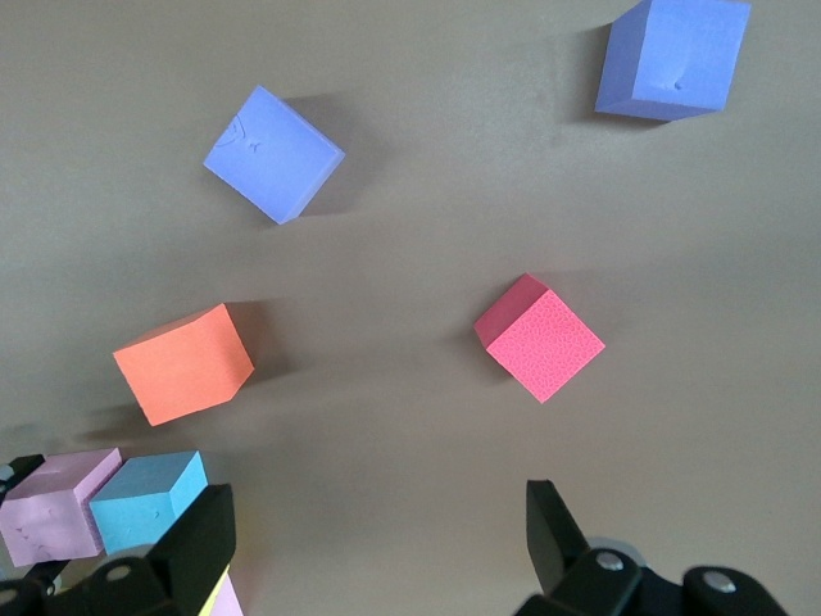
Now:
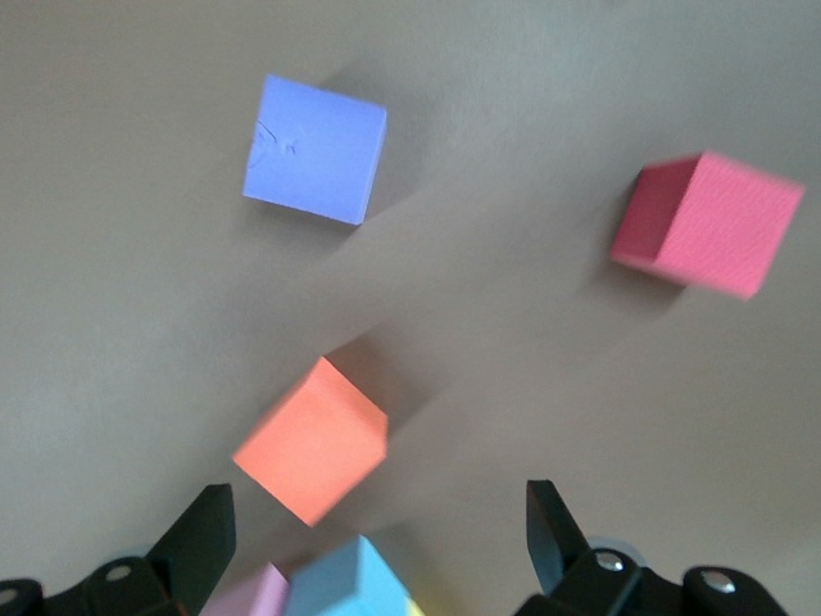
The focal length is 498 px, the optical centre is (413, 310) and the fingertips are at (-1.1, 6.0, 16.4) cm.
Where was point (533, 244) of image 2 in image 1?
[421, 291]
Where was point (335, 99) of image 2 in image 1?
[303, 126]
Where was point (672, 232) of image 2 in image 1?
[503, 335]
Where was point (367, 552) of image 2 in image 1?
[195, 464]
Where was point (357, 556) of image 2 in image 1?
[186, 463]
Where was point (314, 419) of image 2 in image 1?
[188, 350]
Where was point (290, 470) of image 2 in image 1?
[153, 380]
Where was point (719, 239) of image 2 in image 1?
[534, 354]
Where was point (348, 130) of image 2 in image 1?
[302, 153]
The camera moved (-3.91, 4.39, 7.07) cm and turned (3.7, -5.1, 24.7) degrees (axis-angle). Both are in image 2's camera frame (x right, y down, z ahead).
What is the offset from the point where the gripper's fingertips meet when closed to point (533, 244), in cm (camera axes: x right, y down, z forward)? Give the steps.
Same point in image 1: (421, 291)
Lens distortion: small
With the camera's turn undone = (421, 291) rotated by (-3.7, 5.1, -24.7) degrees = (462, 311)
Disparity in x = 462 - 533 = -71 px
Pixels from centre = 462 - 413 = 49 px
Depth = (focal length * move right - pixels from centre * move ahead) / disparity = (498 * (-3.91) - 49 * 7.07) / (-71) = (-1947.18 - 346.43) / (-71) = -2293.61 / (-71) = 32.3 cm
Right of the camera = (x - centre x) * depth / focal length = (533 - 413) * 32.3 / 498 = 7.8 cm
Down from the camera = (y - centre y) * depth / focal length = (244 - 310) * 32.3 / 498 = -4.3 cm
From the fingertips = (right, down, depth) - fingertips = (7.8, -4.3, 32.3) - (-1.1, 6.0, 16.4) = (8.9, -10.3, 15.9) cm
Between the fingers? no
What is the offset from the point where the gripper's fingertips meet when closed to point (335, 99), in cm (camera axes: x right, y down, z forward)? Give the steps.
Same point in image 1: (303, 126)
Lens distortion: small
With the camera's turn undone = (303, 126) rotated by (-3.7, 5.1, -24.7) degrees = (292, 215)
Disparity in y = 215 - 99 = 116 px
Pixels from centre = 215 - 310 = -95 px
Depth = (focal length * move down - pixels from centre * move ahead) / disparity = (498 * 4.39 - (-95) * 7.07) / 116 = (2186.22 - (-671.65)) / 116 = 2857.87 / 116 = 24.6 cm
Right of the camera = (x - centre x) * depth / focal length = (335 - 413) * 24.6 / 498 = -3.9 cm
Down from the camera = (y - centre y) * depth / focal length = (99 - 310) * 24.6 / 498 = -10.4 cm
From the fingertips = (right, down, depth) - fingertips = (-3.9, -10.4, 24.6) - (-1.1, 6.0, 16.4) = (-2.8, -16.4, 8.2) cm
Between the fingers? no
